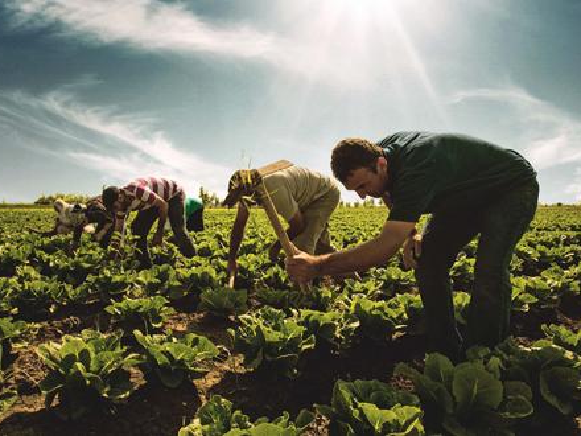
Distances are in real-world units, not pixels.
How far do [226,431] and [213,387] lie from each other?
3.70 feet

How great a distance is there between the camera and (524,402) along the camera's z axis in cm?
246

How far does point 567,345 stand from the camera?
3.52m

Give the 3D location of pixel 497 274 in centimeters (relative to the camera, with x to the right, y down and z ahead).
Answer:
(154, 42, 319)

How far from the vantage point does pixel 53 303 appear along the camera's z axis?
187 inches

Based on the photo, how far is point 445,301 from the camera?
3.53 metres

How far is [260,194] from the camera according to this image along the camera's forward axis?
3910 mm

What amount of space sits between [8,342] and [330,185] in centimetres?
413

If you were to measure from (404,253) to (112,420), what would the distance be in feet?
9.01

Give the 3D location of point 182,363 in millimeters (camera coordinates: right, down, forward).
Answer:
(-794, 1074, 3020)

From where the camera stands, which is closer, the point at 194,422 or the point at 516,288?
the point at 194,422

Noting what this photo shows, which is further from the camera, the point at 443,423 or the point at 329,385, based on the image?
the point at 329,385

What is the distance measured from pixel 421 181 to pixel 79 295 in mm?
4113

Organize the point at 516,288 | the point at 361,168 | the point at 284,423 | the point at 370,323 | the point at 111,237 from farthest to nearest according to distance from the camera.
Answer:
the point at 111,237
the point at 516,288
the point at 370,323
the point at 361,168
the point at 284,423

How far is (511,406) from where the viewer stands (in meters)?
2.47

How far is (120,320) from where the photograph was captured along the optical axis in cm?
428

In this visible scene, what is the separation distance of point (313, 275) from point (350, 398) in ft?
3.03

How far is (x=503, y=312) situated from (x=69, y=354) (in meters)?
3.20

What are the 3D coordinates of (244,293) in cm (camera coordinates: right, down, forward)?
(-52, 86, 470)

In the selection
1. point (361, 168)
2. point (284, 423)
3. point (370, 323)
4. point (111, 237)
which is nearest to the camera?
point (284, 423)

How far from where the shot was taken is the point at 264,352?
3.29 metres

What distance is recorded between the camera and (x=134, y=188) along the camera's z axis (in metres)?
6.73
